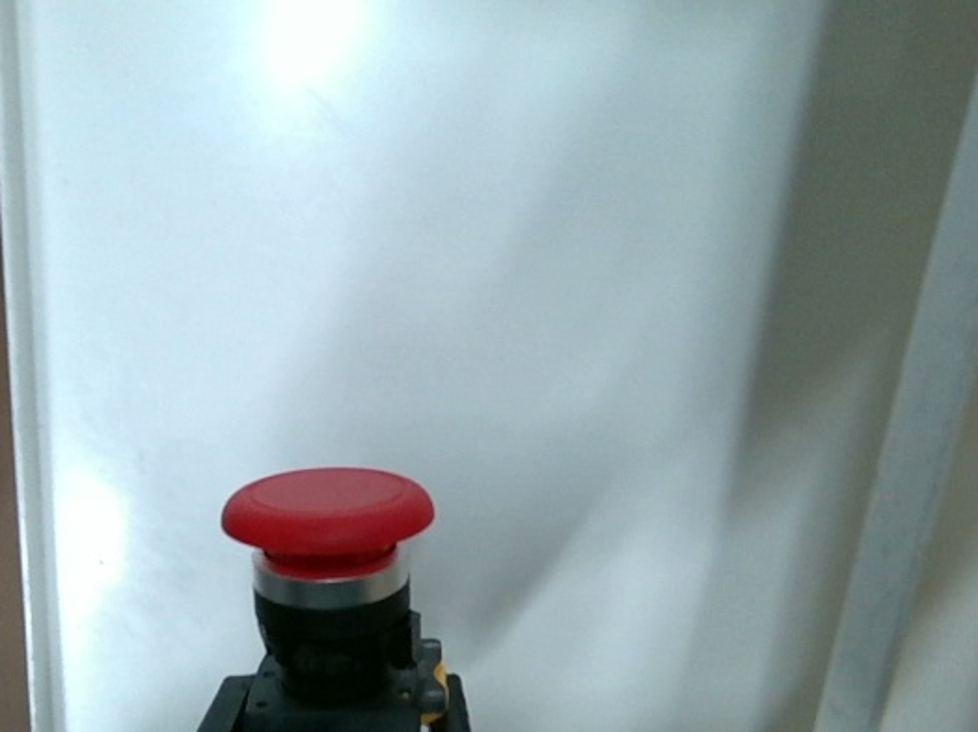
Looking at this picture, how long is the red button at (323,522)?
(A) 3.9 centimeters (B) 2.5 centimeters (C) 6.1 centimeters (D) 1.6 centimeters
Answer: (A)
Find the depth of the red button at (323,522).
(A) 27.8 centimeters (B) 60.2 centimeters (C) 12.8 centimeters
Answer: (C)
